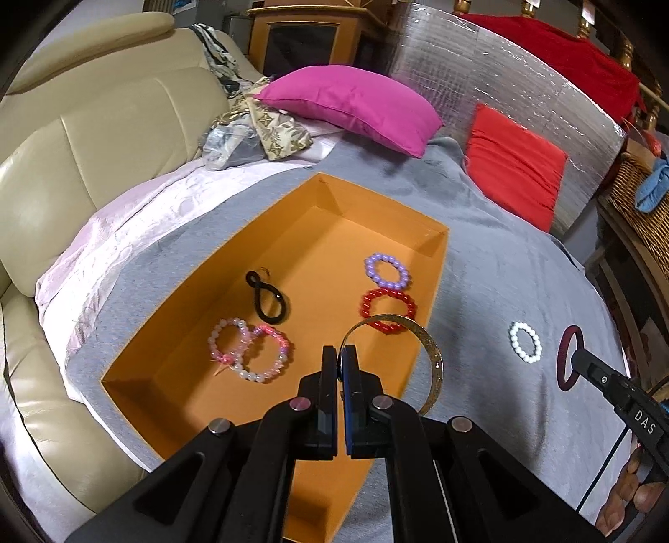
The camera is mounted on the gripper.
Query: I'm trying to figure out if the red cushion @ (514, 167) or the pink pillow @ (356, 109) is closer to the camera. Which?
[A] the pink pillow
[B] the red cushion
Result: A
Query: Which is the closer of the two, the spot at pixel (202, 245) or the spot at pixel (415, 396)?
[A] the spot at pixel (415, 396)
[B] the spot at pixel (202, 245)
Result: A
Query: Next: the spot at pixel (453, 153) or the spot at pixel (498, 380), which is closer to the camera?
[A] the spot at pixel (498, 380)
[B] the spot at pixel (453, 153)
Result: A
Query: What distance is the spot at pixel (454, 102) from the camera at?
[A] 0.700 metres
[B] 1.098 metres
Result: A
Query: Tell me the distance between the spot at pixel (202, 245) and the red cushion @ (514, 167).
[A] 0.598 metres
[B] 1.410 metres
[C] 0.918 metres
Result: C
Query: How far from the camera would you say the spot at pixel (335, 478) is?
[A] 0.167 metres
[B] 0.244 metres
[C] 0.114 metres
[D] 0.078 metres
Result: A
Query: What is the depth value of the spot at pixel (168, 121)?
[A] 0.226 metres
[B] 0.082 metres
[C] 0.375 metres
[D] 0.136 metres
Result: C
